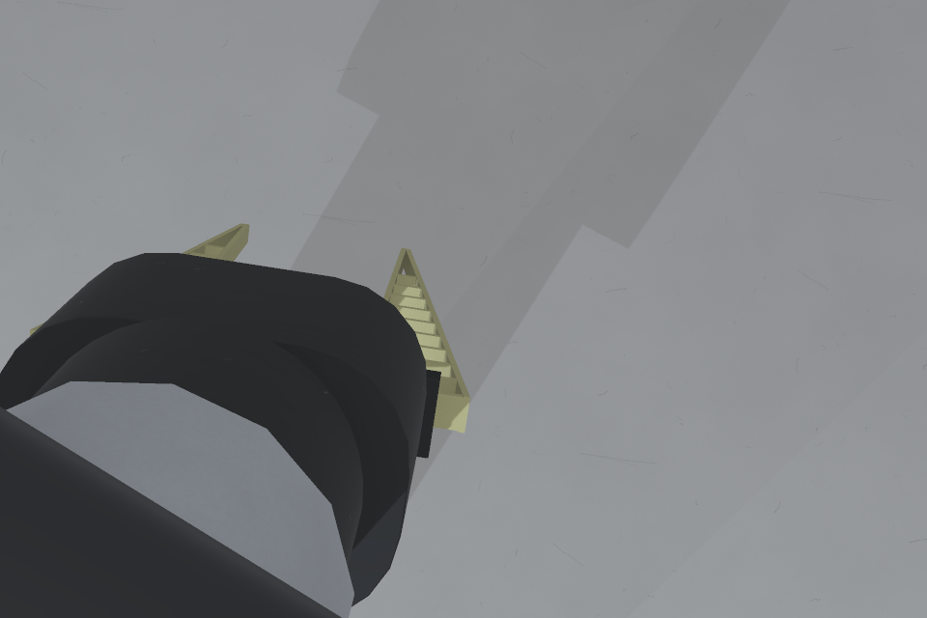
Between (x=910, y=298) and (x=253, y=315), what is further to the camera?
(x=910, y=298)

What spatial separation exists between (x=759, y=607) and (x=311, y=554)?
410mm

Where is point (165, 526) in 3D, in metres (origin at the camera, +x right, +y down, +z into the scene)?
(-0.034, 0.025, 0.167)

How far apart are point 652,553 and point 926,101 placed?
0.249 meters

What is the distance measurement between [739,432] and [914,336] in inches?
3.52

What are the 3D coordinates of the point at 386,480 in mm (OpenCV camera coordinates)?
(-14, 32, 273)

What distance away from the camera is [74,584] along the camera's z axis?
0.476ft

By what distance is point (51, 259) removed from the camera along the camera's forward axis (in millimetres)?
640

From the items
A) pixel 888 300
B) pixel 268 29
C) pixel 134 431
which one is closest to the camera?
pixel 134 431

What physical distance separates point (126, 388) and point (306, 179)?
440 millimetres

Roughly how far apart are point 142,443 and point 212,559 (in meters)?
0.041

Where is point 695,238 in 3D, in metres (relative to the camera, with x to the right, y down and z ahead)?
(0.103, -0.031, 0.642)

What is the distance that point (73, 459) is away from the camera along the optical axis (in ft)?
0.579

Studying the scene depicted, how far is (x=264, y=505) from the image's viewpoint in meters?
0.205

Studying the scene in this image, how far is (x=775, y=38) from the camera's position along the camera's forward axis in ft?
2.223

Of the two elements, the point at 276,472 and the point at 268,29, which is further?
the point at 268,29

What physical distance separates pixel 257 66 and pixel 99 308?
41.9 centimetres

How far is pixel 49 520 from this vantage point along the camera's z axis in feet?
0.500

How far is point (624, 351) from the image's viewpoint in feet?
2.044

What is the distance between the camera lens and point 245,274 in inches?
11.91

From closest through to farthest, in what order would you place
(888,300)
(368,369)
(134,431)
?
(134,431) < (368,369) < (888,300)

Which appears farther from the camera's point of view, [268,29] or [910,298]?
[268,29]

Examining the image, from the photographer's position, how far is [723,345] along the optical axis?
624 mm
